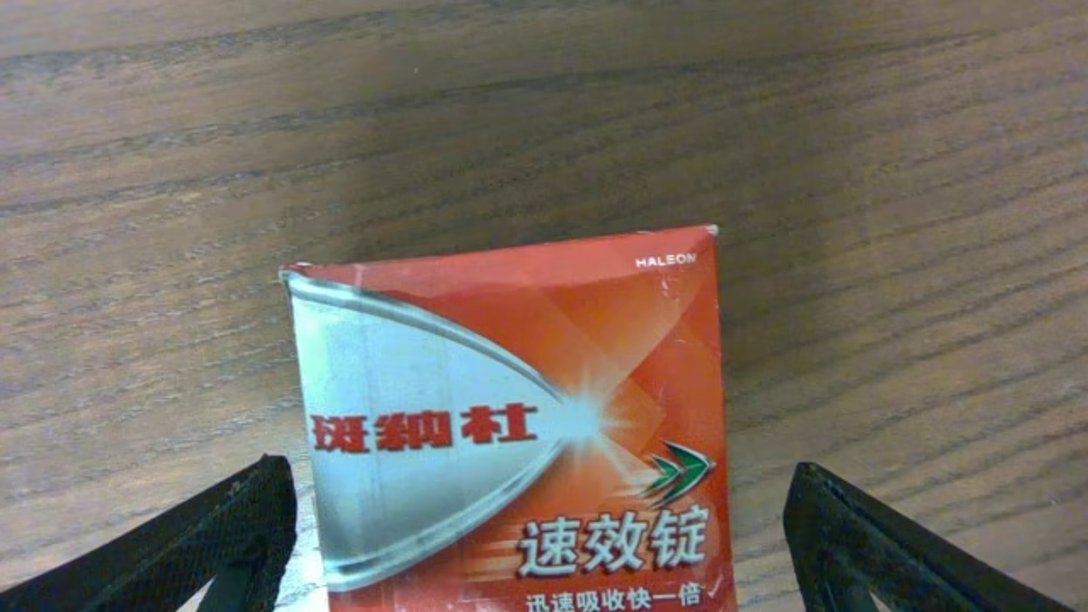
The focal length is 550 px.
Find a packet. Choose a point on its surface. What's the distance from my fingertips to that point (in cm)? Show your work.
Where the fingertips would meet: at (537, 506), depth ≈ 9.5 cm
Packet: at (512, 366), depth ≈ 8.2 cm
Forward = object depth − fingertip depth = 8.2 − 9.5 = -1.3 cm
Right of the fingertips ≈ -0.4 cm
Down from the fingertips ≈ -2.6 cm
Straight-line distance = √(forward² + right² + down²) = √((-1.3)² + (-0.4)² + (-2.6)²) = 2.9 cm
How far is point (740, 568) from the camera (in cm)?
12.4
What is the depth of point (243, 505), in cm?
8.0
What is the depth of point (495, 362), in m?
0.082
